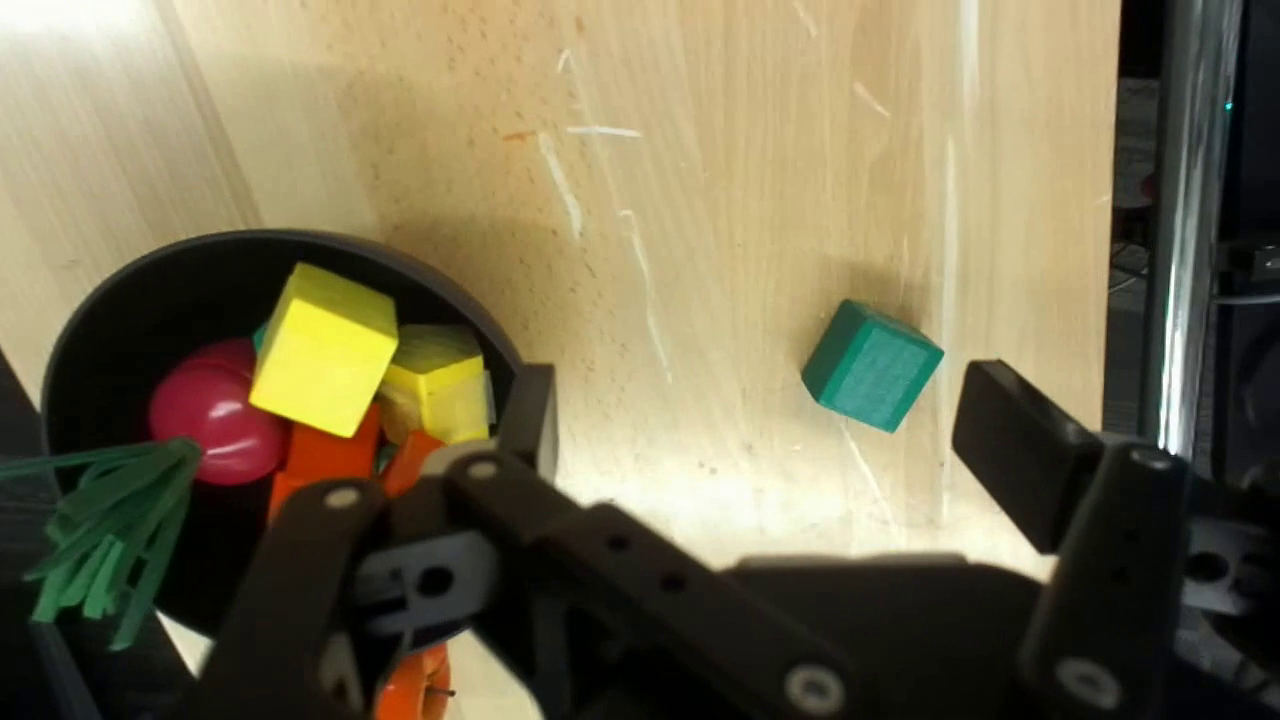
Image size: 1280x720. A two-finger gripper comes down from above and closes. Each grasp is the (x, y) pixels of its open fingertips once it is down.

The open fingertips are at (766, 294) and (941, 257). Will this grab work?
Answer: No

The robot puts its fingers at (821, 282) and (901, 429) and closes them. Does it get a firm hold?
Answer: Yes

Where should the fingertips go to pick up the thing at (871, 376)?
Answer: [[835, 425], [895, 284]]

